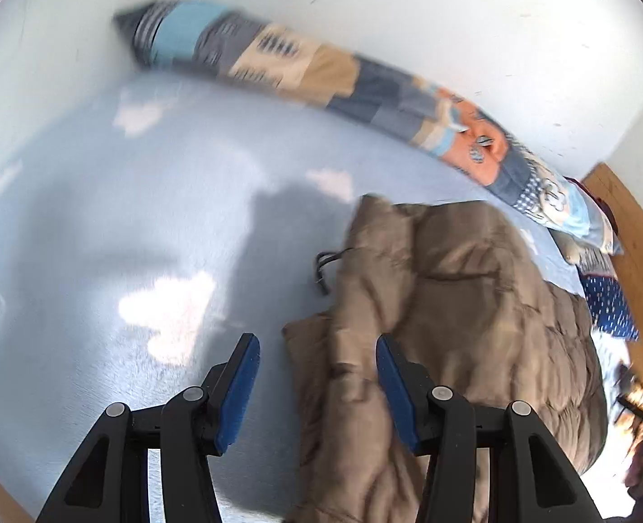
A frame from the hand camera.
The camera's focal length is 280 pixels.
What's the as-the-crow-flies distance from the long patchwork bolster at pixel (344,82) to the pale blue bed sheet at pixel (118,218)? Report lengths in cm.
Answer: Approximately 53.6 centimetres.
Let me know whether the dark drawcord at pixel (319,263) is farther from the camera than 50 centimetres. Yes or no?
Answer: No.
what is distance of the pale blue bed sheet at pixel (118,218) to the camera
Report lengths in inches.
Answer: Approximately 11.5 inches.
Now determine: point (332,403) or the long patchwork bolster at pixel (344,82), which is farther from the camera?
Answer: The long patchwork bolster at pixel (344,82).
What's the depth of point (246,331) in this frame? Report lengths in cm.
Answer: Approximately 28.2 centimetres.
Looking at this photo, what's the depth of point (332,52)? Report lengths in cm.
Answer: Approximately 54.5 centimetres.
